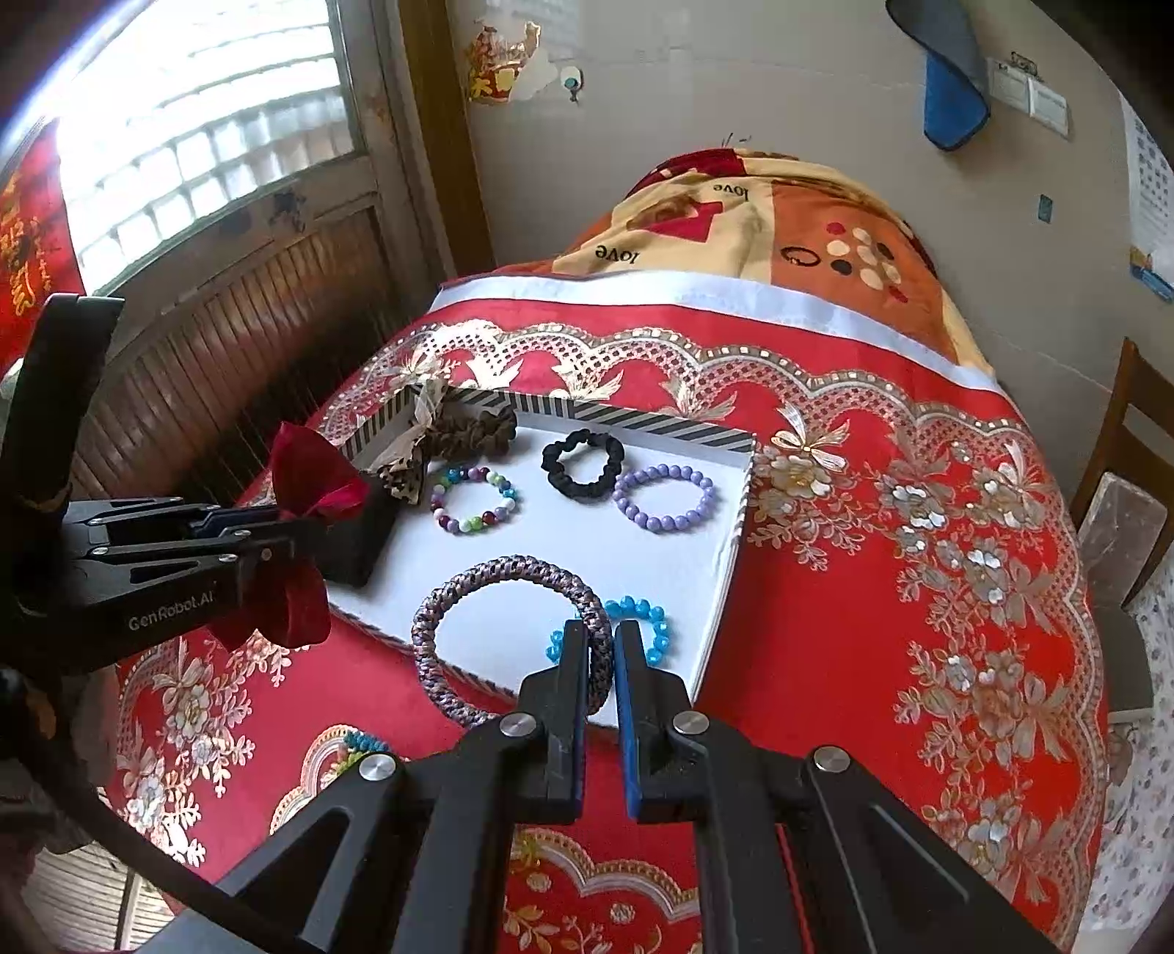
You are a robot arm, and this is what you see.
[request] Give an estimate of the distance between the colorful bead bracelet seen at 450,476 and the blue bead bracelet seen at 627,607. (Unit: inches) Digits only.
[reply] 7.2
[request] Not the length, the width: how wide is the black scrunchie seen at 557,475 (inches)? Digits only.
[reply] 2.4
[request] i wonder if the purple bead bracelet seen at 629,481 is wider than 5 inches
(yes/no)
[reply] No.
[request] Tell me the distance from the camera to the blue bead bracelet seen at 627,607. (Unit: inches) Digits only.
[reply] 10.2
